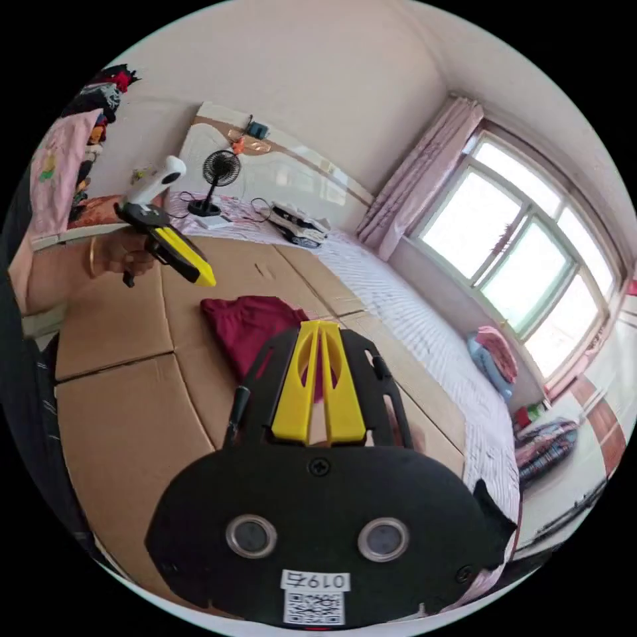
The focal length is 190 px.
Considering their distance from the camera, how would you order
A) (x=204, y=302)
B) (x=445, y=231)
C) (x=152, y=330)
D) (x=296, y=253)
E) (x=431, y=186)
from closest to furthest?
(x=152, y=330) → (x=204, y=302) → (x=296, y=253) → (x=431, y=186) → (x=445, y=231)

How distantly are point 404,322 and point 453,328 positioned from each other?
4.048 feet

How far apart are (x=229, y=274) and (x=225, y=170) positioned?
69.3cm

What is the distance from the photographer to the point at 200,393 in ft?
0.88

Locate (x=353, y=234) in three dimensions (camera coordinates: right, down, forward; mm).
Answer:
(455, -1202, 2323)

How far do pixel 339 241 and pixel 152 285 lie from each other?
162.7 centimetres

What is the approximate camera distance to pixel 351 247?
1.77 metres

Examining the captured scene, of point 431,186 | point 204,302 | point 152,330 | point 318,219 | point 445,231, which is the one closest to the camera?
point 152,330

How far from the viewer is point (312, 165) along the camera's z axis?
1299mm

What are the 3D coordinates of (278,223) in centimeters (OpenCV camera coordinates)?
(-26.8, -65.7, 111.0)

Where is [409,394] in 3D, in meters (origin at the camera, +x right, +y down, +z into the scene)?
(0.304, 0.235, 0.568)

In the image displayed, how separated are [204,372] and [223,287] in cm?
28.4

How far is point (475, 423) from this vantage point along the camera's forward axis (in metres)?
0.69

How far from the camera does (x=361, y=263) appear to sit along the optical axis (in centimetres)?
156.8

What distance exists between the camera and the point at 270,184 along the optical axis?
47.89 inches

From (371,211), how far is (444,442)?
2514 millimetres

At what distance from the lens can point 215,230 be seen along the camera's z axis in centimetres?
74.0

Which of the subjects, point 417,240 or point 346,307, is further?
point 417,240

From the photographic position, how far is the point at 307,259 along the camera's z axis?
96.6 centimetres

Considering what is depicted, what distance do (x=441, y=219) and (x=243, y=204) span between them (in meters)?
2.49

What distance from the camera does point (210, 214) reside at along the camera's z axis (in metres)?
0.77

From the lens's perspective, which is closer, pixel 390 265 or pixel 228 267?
pixel 228 267
